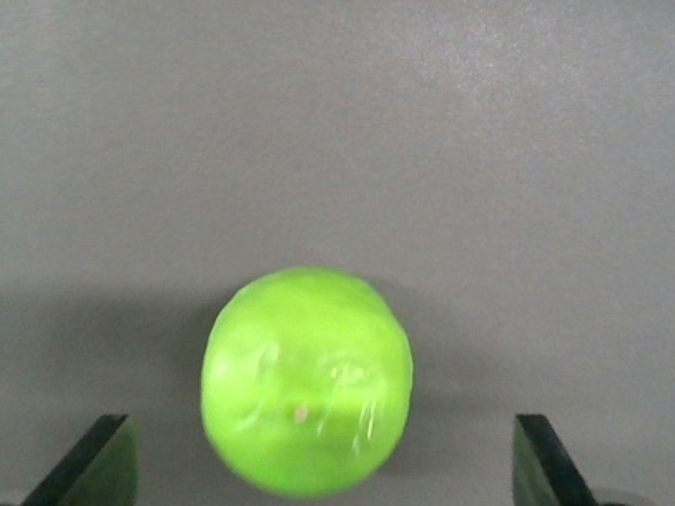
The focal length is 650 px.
<question>Please work out how wide the apple is.</question>
<answer>6.7 centimetres.</answer>
